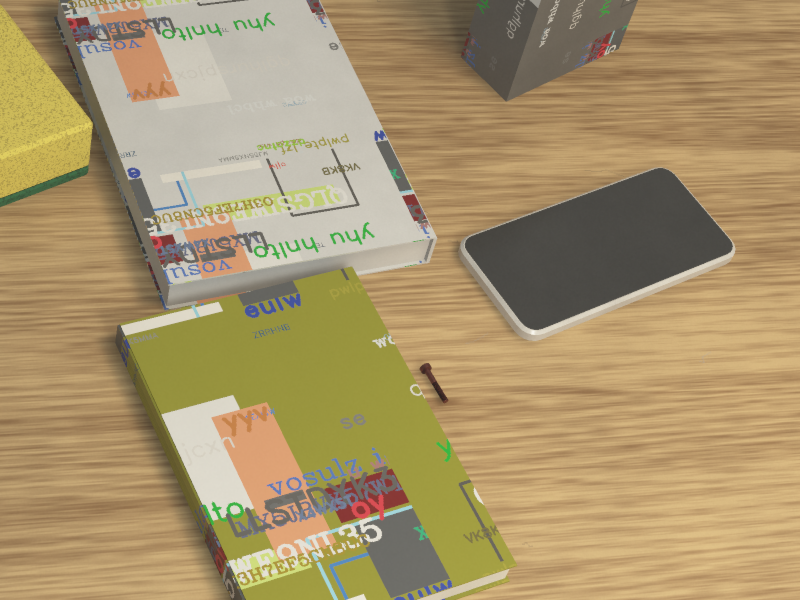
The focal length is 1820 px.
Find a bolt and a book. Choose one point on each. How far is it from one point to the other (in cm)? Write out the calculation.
Bolt: at (433, 381), depth: about 88.9 cm
Book: at (310, 448), depth: about 83.7 cm
Gap in the image plane: about 6.4 cm
Depth gap = 88.9 - 83.7 = 5.2 cm
Straight-line distance = sqrt(gap in the image plane^2 + depth gap^2) = sqrt(6.4^2 + 5.2^2) = 8.2 cm
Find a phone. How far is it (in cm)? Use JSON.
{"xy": [595, 252], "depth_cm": 95.8}
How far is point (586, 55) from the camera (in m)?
1.052
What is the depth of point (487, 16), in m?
1.008
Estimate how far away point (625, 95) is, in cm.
105.1
